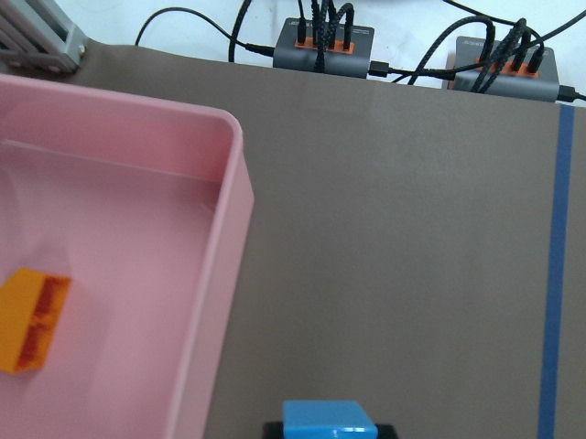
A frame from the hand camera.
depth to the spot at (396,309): 28.5 cm
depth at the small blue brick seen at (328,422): 14.5 cm
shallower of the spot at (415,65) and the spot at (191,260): the spot at (191,260)
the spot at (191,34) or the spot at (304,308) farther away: the spot at (191,34)
